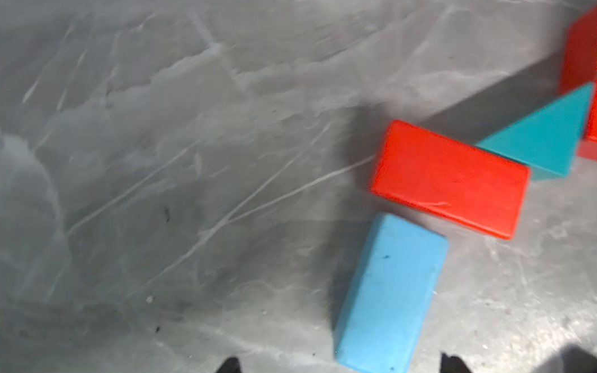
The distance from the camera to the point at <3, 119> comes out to 0.20m.
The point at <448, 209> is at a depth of 0.14m.
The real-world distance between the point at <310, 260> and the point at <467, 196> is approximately 0.08m.
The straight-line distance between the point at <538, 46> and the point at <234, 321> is 0.19m.
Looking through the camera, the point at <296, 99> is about 0.18m away.
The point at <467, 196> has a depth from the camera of 0.14m.
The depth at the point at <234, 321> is 0.18m.
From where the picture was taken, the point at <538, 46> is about 0.17m away.
